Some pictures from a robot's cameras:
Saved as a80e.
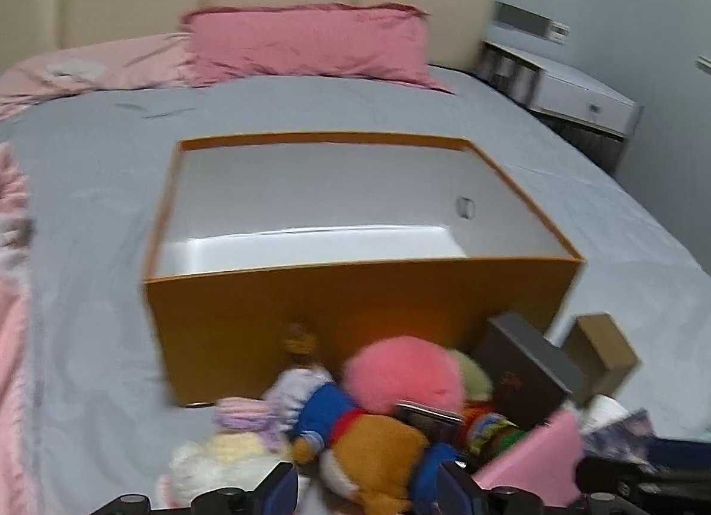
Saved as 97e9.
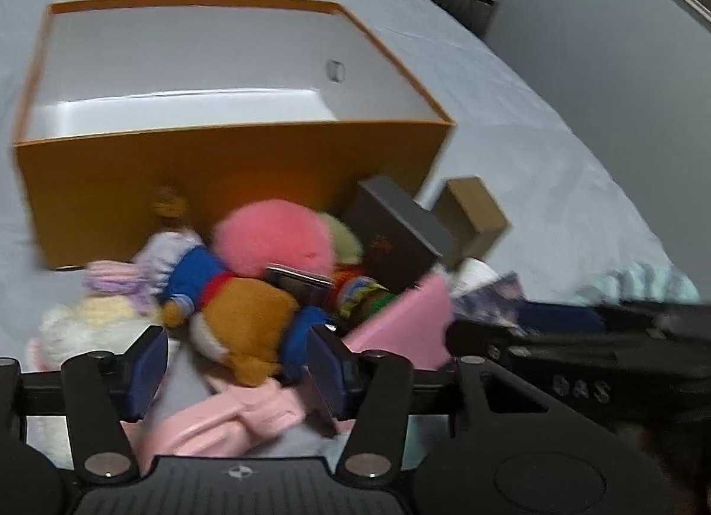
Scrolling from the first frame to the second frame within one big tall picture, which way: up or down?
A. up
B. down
B
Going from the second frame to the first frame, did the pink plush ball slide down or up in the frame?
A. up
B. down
B
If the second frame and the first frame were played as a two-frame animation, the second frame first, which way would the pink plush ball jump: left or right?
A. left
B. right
B
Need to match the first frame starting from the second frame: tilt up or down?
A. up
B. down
A
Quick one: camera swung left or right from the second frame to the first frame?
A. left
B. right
A
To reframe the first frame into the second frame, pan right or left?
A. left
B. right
B
